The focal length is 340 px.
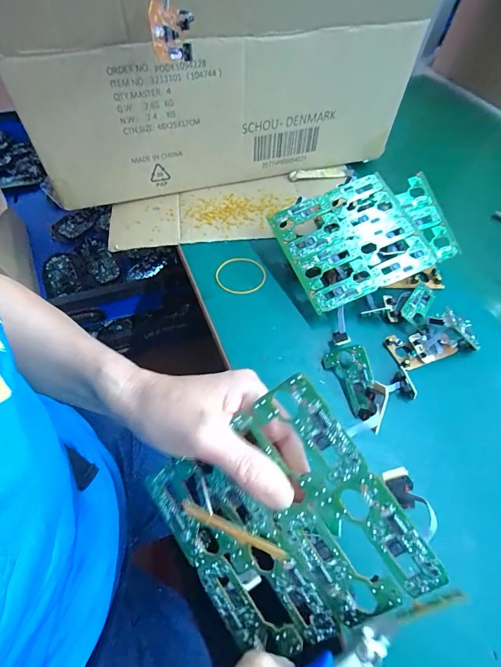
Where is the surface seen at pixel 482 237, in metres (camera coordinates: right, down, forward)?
(0.351, -0.145, 0.510)

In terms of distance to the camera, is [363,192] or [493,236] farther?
[493,236]

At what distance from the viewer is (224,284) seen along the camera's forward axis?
1.271 feet

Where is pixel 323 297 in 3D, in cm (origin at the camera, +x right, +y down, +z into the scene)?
(7.7, -3.8, 35.5)

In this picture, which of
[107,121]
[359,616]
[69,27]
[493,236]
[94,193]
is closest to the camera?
[359,616]

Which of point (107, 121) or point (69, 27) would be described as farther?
point (107, 121)

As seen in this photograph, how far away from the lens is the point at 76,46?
0.32 m

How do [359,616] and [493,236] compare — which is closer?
[359,616]

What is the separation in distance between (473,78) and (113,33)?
3.196 ft

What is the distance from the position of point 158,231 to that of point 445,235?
345 mm

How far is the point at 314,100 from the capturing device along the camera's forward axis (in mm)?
451

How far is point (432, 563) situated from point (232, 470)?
0.382 ft

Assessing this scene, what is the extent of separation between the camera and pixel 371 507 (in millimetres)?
188

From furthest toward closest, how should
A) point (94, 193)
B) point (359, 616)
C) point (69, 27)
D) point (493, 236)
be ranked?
1. point (493, 236)
2. point (94, 193)
3. point (69, 27)
4. point (359, 616)

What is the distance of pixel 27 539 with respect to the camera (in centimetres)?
15.8

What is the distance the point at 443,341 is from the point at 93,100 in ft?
1.46

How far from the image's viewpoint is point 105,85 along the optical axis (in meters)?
0.35

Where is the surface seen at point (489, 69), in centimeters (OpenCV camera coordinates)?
(60.4, -66.7, 85.2)

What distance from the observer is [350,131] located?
482mm

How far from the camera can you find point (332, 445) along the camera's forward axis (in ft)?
0.64

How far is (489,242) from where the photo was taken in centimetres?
50.2

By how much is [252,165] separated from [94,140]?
7.99 inches

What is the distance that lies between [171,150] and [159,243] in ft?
0.39
